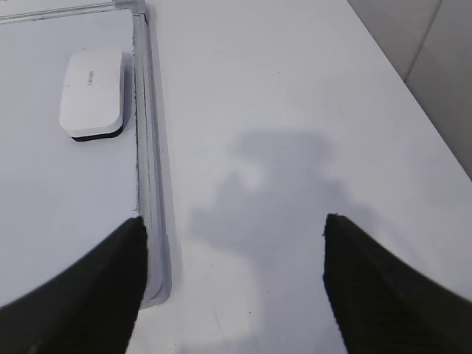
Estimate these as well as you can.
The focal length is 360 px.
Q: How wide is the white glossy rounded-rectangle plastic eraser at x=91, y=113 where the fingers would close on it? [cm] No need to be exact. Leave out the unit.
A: 7
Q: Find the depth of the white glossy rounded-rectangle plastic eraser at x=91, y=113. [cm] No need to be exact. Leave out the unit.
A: 38
